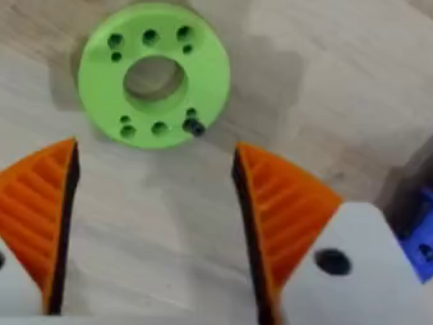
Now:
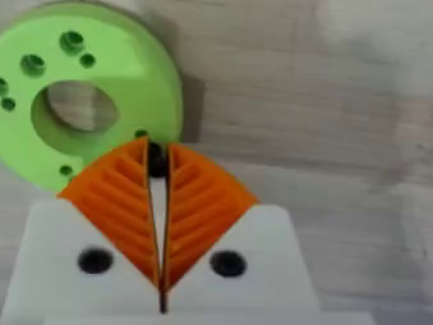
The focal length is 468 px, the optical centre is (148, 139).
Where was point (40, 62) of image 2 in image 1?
moved
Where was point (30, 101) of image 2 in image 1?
moved
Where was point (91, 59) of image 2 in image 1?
moved
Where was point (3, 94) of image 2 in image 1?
moved
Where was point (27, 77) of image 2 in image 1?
moved
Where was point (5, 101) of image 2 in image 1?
moved
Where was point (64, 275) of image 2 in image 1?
moved
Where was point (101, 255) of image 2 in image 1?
on the gripper
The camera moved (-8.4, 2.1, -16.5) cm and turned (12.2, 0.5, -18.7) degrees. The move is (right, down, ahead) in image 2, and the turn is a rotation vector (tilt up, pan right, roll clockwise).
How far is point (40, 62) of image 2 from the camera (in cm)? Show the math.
In image 1: it moved, so can't triangulate
Depth by eye ≈ 18.2 cm
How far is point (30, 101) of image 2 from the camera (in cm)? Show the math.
In image 1: it moved, so can't triangulate
Depth by eye ≈ 18.5 cm
